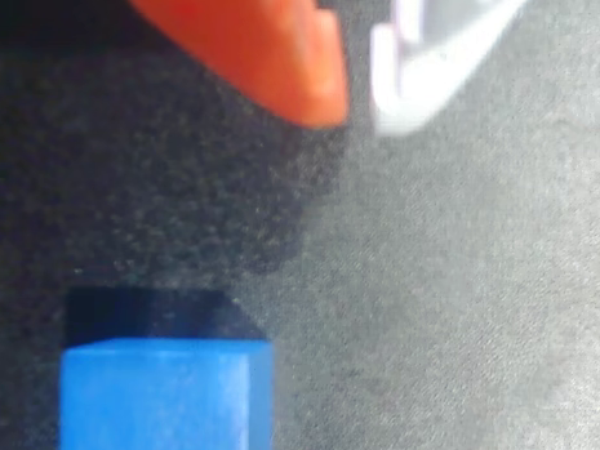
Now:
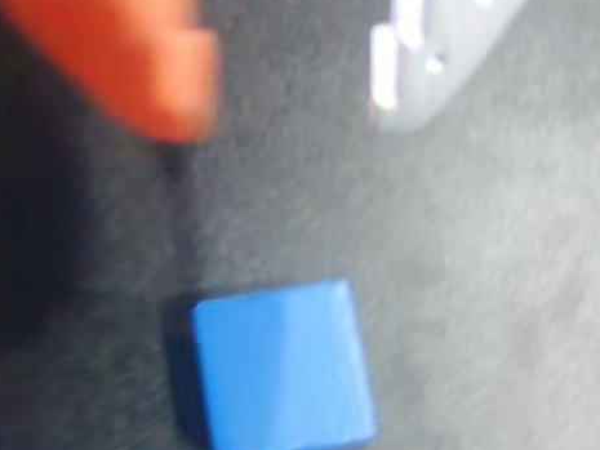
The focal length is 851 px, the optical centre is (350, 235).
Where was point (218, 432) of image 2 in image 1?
out of view
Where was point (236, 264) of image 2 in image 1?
[163, 267]
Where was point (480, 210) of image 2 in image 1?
[468, 254]
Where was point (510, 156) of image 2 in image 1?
[523, 190]
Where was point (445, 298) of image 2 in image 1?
[399, 357]
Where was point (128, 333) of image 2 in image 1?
[30, 325]
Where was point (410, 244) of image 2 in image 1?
[373, 281]
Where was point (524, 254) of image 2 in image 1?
[509, 320]
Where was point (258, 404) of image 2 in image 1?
out of view
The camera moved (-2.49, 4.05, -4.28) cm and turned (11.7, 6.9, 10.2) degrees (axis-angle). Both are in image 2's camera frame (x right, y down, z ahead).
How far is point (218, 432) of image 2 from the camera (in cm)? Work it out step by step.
Match in image 1: out of view, so can't triangulate
Depth by eye ≈ 15.6 cm
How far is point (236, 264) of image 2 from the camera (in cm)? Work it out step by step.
Match in image 1: (163, 267)
Lens distortion: small
Without the rotation = (163, 267) rotated by (-11.7, -6.9, -10.2) degrees = (69, 493)
Parallax in y = 493 - 264 = 229 px
Pixels from centre = 493 - 235 = 258 px
Depth = (focal length × move down - pixels from centre × move ahead) / parallax = (851 × 4.05 - 258 × (-4.28)) / 229 = (3446.55 - (-1104.24)) / 229 = 4550.79 / 229 = 19.9 cm
